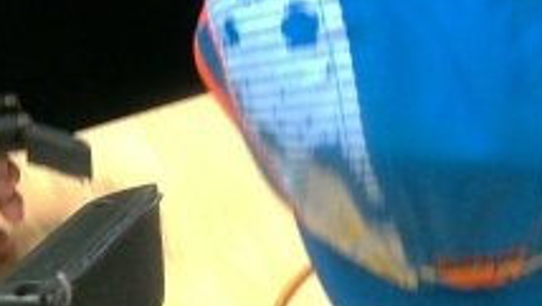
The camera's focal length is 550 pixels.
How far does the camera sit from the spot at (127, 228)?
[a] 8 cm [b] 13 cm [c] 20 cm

[a] 8 cm

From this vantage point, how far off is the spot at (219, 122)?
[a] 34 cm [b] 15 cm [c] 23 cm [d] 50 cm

[d] 50 cm

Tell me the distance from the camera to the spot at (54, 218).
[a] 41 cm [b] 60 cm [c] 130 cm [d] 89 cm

[a] 41 cm

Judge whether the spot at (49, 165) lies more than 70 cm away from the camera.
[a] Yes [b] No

[b] No

